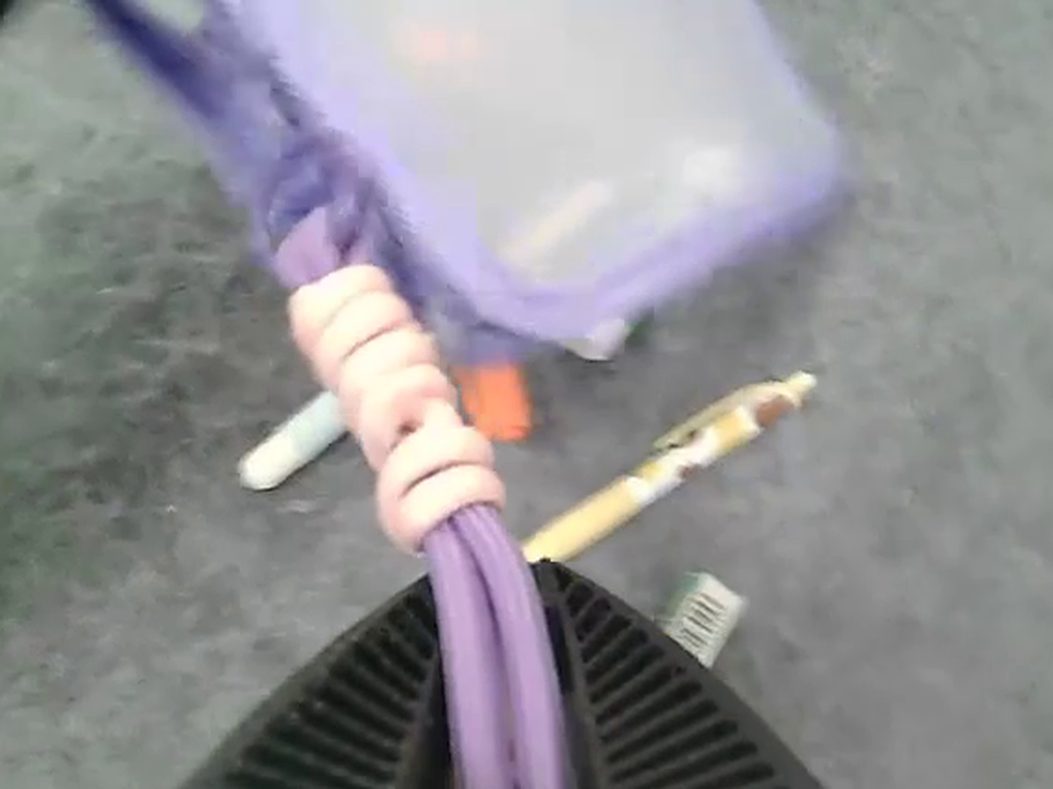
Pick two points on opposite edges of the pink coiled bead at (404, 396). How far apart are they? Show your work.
Real span ~ 1.6 cm
Opposite edges: (348, 423), (447, 377)
Span in pixels = sqrt((447 - 348)**2 + (423 - 377)**2) = 109 px
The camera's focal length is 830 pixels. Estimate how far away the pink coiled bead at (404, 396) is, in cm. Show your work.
Distance from the camera = focal length * real span / span in pixels = 830 * 1.6 / 109 = 12.2 cm
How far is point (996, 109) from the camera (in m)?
0.34
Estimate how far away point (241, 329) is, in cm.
24.5
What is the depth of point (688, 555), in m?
0.27
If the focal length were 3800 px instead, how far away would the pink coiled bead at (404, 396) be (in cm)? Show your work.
Distance from the camera = focal length * real span / span in pixels = 3800 * 1.6 / 109 = 55.8 cm
